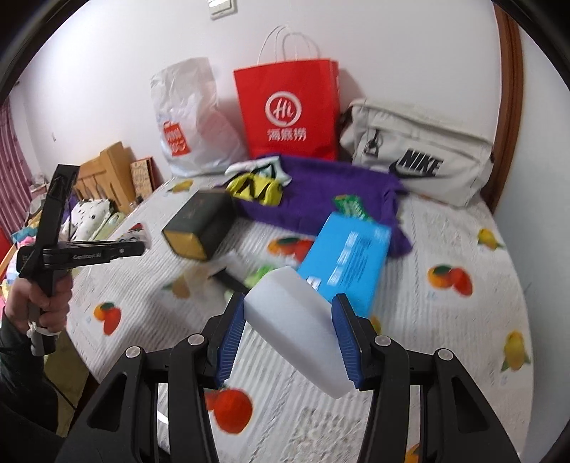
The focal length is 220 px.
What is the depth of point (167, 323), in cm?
25.2
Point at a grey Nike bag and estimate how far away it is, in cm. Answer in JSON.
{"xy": [440, 161], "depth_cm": 34.6}
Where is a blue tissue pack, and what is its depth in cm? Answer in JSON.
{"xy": [345, 261], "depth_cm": 23.2}
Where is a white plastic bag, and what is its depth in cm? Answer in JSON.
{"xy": [198, 140], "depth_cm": 46.3}
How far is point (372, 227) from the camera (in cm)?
26.7
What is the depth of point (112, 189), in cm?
88.5
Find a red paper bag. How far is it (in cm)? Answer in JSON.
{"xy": [289, 105], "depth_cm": 42.7}
